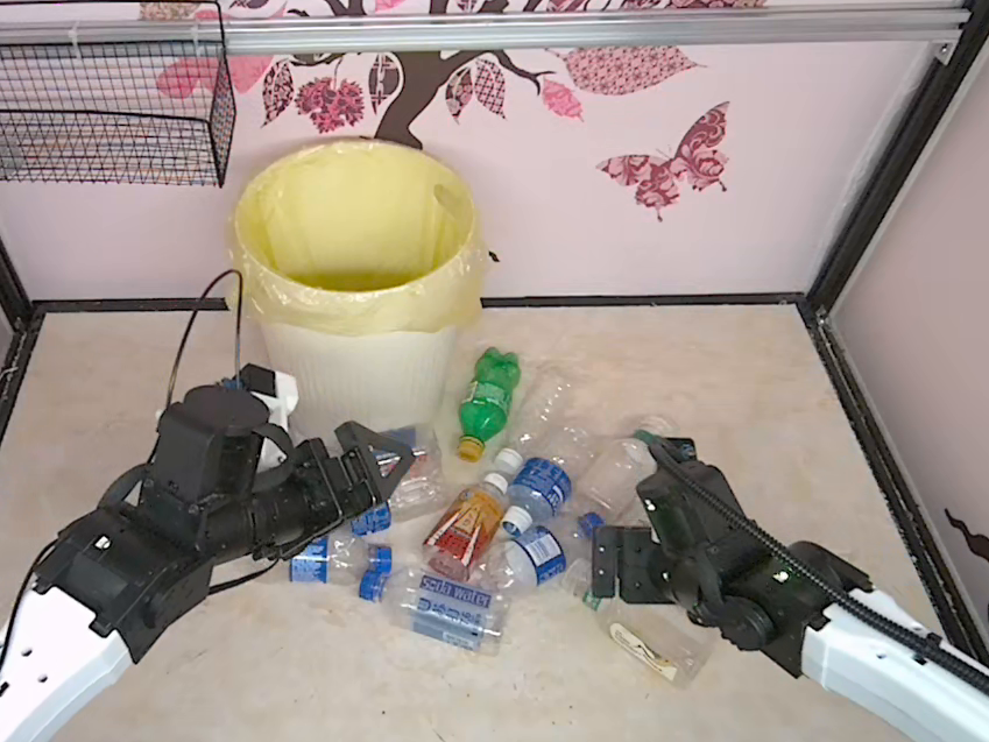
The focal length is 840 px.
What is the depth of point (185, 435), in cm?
52.0
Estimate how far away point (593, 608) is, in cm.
91.1
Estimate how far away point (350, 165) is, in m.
1.00
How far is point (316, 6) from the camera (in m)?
0.94
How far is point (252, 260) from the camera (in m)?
0.86
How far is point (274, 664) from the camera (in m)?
0.90
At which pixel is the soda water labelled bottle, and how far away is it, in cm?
(454, 613), 87.4 cm
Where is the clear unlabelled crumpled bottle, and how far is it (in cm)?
(549, 412), 105.2 cm
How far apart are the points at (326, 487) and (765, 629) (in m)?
0.32
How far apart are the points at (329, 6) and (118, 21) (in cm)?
23.3
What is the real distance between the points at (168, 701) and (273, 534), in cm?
39.0
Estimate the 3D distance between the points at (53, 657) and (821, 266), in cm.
117.8
